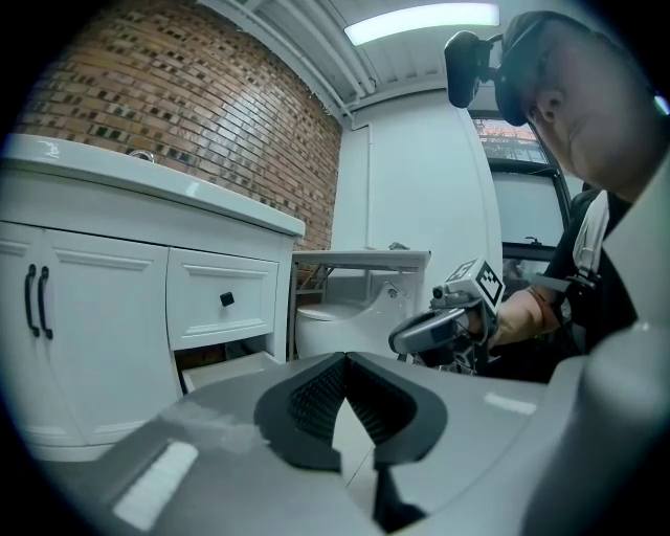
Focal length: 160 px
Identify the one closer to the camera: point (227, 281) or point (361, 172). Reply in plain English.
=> The closer one is point (227, 281).
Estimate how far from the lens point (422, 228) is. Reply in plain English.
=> 41.7 inches from the camera.
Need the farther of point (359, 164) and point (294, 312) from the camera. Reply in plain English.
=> Point (359, 164) is further.
